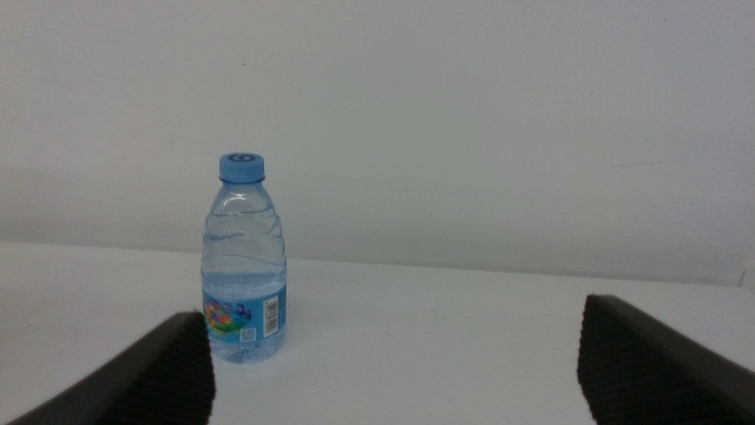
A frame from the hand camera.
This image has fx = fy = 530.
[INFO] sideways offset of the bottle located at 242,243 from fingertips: left: 11 cm
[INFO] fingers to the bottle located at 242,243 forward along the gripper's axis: 28 cm
